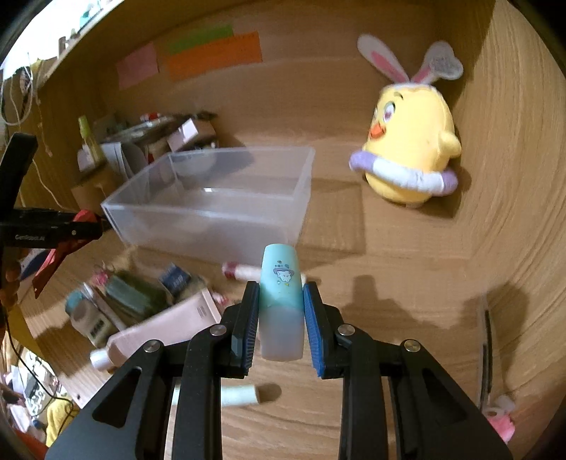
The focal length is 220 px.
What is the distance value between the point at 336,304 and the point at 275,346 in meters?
0.100

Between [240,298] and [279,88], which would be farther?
[279,88]

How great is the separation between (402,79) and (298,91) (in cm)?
18.3

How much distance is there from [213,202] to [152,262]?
0.135 m

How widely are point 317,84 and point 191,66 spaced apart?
0.255 metres

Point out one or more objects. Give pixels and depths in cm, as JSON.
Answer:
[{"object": "bin", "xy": [212, 198], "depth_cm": 34.0}, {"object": "lip stick", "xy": [244, 272], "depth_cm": 20.5}, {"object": "pink tube", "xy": [166, 326], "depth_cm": 14.9}, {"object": "dark green bottle", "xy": [134, 294], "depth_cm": 16.6}, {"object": "yellow plush chick", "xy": [410, 149], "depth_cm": 20.7}, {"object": "teal tube", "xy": [281, 294], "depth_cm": 10.8}]

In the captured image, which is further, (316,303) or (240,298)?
(240,298)

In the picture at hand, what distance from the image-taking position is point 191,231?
0.206 metres

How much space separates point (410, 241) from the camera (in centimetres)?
23.0

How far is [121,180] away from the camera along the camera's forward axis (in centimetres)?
33.0

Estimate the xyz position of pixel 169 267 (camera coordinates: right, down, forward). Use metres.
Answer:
(-0.121, 0.036, 0.220)

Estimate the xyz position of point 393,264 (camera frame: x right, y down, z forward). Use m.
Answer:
(0.121, 0.032, 0.209)

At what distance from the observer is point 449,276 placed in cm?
18.2

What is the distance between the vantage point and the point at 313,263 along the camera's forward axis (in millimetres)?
224

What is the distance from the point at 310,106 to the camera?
13.44 inches

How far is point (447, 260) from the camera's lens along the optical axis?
198mm

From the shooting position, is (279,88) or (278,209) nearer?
(278,209)

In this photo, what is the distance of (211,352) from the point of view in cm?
6.2
